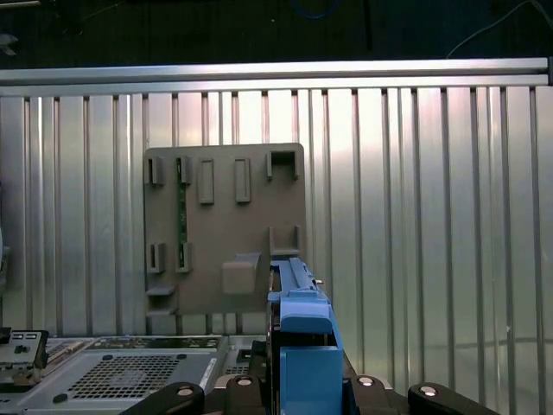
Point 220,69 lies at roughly 0.45 meters from the camera.
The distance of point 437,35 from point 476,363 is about 1.24 meters.
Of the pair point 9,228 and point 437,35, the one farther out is point 437,35.
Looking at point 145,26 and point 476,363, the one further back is point 145,26.
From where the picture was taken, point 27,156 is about 0.45 meters away.
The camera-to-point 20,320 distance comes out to 0.44 meters.
